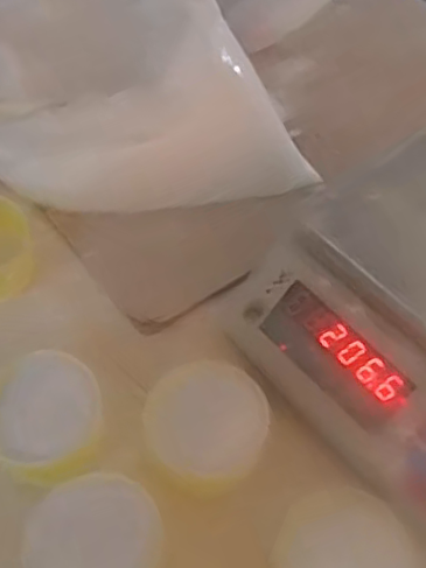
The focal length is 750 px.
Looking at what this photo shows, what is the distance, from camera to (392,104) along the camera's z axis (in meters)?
0.83

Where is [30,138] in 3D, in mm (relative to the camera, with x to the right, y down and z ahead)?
(-146, -117, 606)

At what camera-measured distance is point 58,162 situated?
2.115 ft

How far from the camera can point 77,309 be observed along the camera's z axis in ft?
2.19

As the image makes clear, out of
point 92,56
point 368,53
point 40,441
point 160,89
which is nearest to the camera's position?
point 40,441

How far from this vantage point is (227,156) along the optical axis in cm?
69.7

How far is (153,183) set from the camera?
688mm

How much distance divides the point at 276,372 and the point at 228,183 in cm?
20.1

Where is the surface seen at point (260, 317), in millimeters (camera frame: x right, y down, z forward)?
(40, 28, 626)

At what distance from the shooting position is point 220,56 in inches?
26.96

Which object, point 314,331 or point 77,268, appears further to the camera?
point 77,268

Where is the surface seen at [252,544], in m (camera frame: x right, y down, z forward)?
(0.029, 0.188, 0.555)

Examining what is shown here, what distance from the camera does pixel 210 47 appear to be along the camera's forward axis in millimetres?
674

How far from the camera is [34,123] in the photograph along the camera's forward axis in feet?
1.93

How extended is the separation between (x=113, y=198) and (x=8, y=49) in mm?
158

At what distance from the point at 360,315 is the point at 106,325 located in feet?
0.73

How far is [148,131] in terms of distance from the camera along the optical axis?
0.63 m

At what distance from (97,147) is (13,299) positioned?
15.5 cm

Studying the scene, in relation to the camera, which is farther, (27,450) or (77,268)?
(77,268)

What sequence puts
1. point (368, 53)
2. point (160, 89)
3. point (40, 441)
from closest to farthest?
point (40, 441), point (160, 89), point (368, 53)

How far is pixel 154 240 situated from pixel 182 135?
0.372 ft

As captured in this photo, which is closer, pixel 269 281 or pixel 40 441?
pixel 40 441

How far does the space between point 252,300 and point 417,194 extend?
16.2 centimetres
